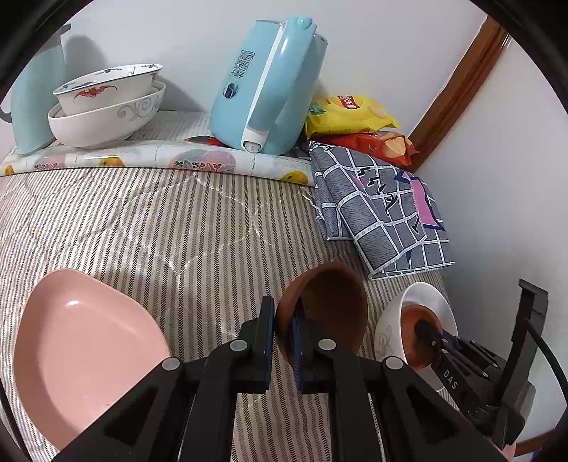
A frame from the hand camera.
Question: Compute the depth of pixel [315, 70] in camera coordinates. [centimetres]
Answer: roughly 22.2 cm

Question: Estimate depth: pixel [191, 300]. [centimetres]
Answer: roughly 17.3 cm

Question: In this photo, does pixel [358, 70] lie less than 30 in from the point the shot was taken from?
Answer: yes

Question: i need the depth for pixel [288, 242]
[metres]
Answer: roughly 0.244 m

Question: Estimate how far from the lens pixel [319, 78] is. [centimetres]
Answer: roughly 33.4 cm

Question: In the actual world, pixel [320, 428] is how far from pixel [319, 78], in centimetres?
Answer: roughly 53.4 cm

